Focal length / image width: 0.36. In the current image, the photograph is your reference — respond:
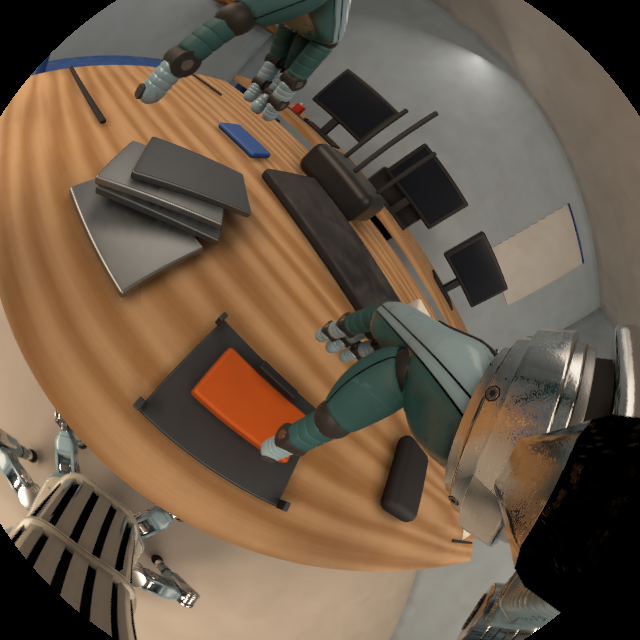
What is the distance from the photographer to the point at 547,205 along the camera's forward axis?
47.64 inches

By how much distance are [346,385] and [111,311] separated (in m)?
0.18

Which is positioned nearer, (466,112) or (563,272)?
(466,112)

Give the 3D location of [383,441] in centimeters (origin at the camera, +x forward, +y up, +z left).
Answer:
(29.3, -17.8, -9.3)

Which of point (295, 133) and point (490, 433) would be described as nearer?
point (490, 433)

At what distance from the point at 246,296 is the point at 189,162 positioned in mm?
182

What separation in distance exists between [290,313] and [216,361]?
0.395ft

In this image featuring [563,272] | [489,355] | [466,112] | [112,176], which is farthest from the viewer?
[563,272]

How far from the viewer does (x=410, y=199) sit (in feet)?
3.71

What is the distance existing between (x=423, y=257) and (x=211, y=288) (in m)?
1.44

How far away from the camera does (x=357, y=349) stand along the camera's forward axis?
17.8cm

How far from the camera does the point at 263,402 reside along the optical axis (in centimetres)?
17.1

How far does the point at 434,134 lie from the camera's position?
135.9 centimetres

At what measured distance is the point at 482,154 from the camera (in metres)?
1.28

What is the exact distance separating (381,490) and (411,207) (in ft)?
4.60

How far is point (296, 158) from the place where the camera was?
526 millimetres

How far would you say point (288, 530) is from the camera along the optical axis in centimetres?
14.6

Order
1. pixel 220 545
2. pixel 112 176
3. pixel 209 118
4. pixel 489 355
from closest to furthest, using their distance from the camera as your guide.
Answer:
pixel 489 355
pixel 112 176
pixel 209 118
pixel 220 545

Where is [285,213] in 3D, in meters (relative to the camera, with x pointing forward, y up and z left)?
(0.357, 0.181, 0.059)

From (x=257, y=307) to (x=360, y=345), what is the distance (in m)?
0.12

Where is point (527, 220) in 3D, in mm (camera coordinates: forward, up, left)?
(1407, 962, -2006)

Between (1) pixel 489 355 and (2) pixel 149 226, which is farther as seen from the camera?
(2) pixel 149 226

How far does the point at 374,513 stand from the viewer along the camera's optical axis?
8.63 inches
